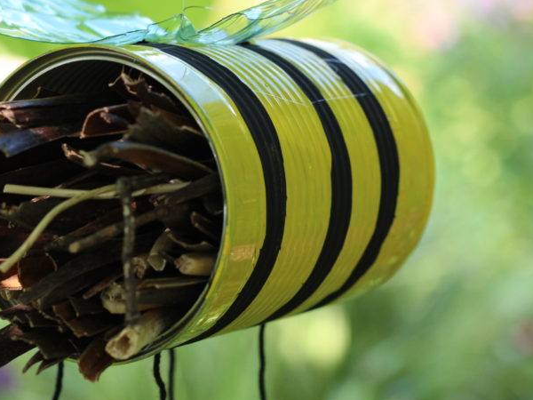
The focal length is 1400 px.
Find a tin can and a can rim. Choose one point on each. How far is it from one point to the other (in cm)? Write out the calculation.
Tin can: at (279, 167), depth ≈ 33.0 cm
Can rim: at (183, 100), depth ≈ 31.8 cm
Difference in the image plane ≈ 2.7 cm
Depth difference = 33.0 - 31.8 = 1.2 cm
Total distance = √(difference in the image plane² + depth difference²) = √(2.7² + 1.2²) = 3.0 cm
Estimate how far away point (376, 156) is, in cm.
37.1
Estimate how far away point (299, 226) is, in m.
0.340
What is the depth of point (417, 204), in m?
0.394
